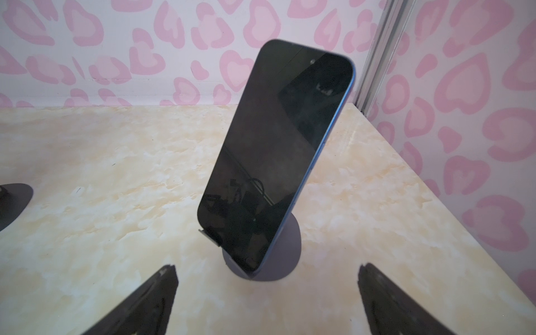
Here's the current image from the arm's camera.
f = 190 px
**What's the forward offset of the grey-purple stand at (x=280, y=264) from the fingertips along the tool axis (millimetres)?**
61 mm

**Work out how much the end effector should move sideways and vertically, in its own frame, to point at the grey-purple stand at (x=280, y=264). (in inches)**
Right: 0.6 in, then down: 2.8 in

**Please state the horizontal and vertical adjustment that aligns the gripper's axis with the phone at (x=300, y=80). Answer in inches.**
Right: 0.9 in, then up: 3.2 in

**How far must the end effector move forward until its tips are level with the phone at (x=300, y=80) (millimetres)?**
70 mm

